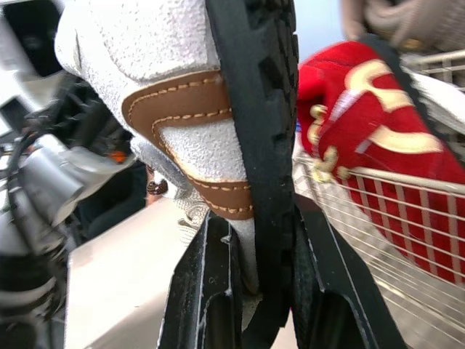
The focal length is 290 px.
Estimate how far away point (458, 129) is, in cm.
15.9
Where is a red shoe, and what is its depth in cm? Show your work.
Position in the image: (364, 116)
Edges: (320, 52), (455, 282)
Span in the image = √((455 - 320)² + (282 - 52)²) = 267 px
Physical span ≈ 16.0 cm
Distance from the camera = focal length × physical span / span in the image = 290 × 16.0 / 267 = 17.4 cm
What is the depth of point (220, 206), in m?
0.068
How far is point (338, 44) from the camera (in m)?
0.180
